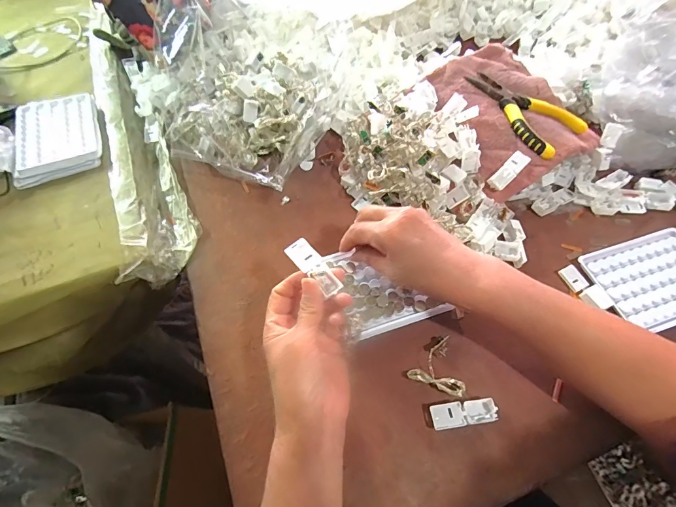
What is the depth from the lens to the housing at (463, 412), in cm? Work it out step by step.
Opposite edges: (430, 418), (498, 408)
True size across the line of sight ≈ 5.9 cm
Apparent size = √((498 − 430)² + (418 − 408)²) = 69 px
Focal length ≈ 370 px
Depth = focal length × true size ÷ apparent size = 370 × 5.9 ÷ 69 = 31.6 cm
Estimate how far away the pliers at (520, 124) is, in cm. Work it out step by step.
Opposite edges: (464, 78), (554, 148)
True size across the line of sight ≈ 14.4 cm
Apparent size = √((554 − 464)² + (148 − 78)²) = 114 px
Depth = focal length × true size ÷ apparent size = 370 × 14.4 ÷ 114 = 46.7 cm
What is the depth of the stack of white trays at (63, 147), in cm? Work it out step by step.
Opposite edges: (92, 95), (17, 188)
True size across the line of sight ≈ 15.2 cm
Apparent size = √((92 − 17)² + (188 − 95)²) = 119 px
Depth = focal length × true size ÷ apparent size = 370 × 15.2 ÷ 119 = 47.3 cm
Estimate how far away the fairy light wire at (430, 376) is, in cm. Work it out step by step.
Opposite edges: (448, 335), (448, 394)
True size across the line of sight ≈ 5.5 cm
Apparent size = 394 − 335 = 59 px
Depth = focal length × true size ÷ apparent size = 370 × 5.5 ÷ 59 = 34.5 cm
